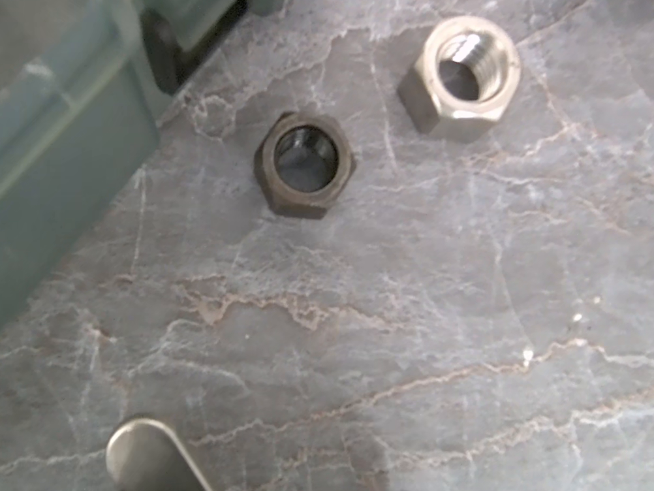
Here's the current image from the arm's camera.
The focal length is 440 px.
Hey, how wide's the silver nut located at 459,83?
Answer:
0.9 in.
